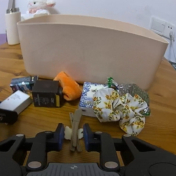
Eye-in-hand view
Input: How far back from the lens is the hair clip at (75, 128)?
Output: 16.5 centimetres
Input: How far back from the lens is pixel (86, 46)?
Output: 20.1 centimetres
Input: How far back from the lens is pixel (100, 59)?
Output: 21.4 centimetres
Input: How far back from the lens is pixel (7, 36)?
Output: 42.4 centimetres
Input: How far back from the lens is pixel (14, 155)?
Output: 5.7 centimetres
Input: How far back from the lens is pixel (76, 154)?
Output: 14.4 centimetres
